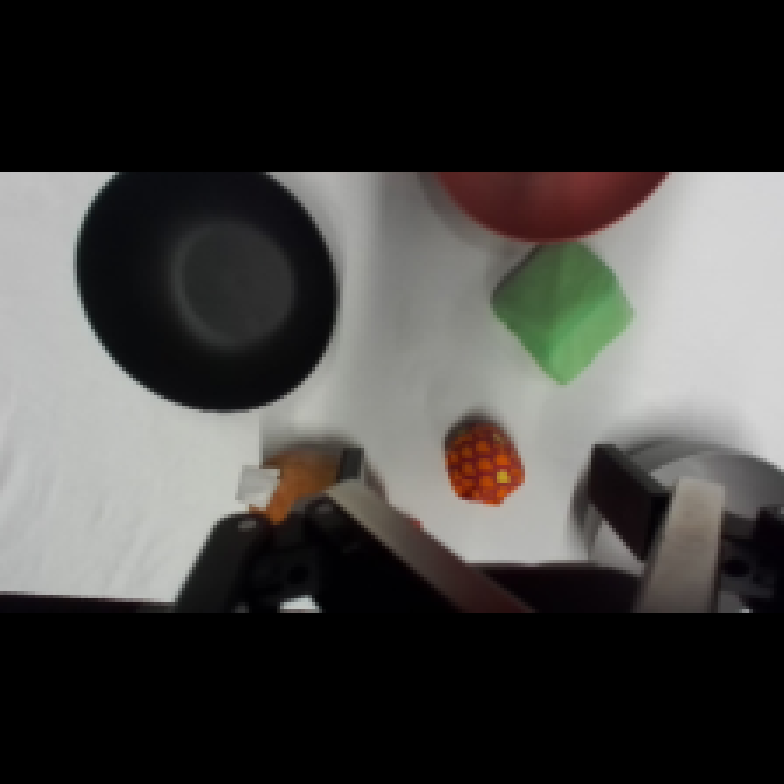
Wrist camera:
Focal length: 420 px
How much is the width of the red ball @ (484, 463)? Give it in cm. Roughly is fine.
6cm

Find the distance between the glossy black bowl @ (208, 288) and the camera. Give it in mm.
349mm

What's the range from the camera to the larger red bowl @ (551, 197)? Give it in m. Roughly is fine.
0.33m

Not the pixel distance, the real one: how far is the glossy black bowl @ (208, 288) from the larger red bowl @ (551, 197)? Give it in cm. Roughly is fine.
28cm

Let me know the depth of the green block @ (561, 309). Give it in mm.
318mm

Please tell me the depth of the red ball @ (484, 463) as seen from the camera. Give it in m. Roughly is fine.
0.35m

